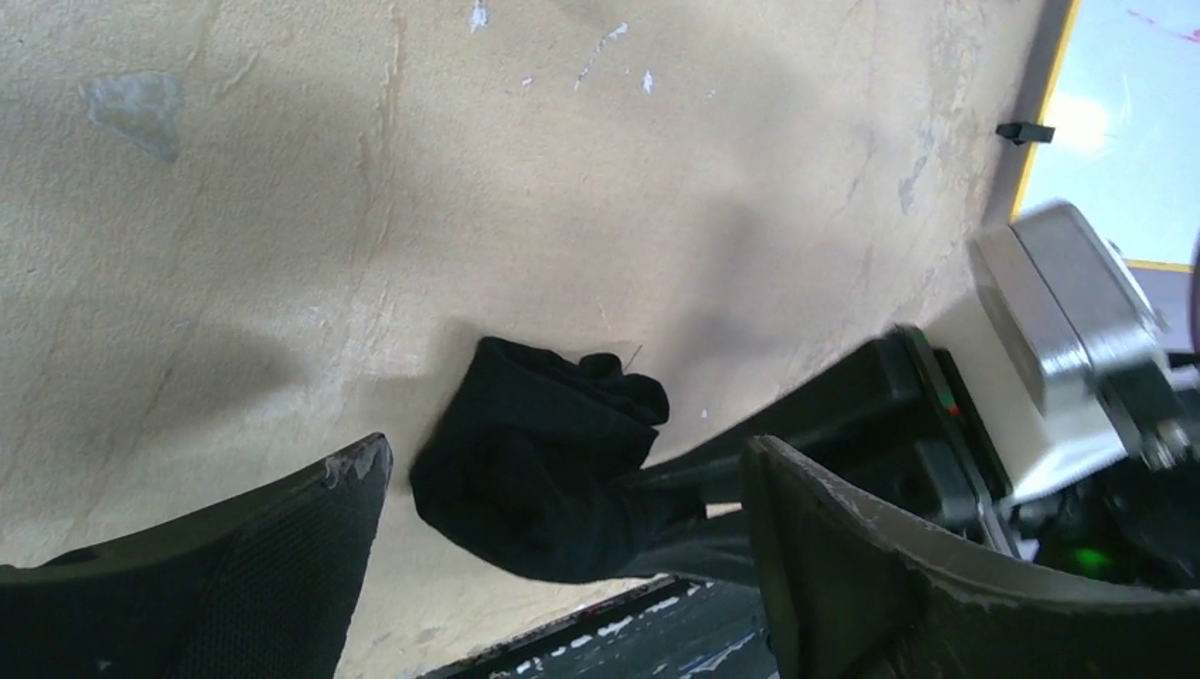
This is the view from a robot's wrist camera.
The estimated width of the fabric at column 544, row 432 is 8.7 cm.
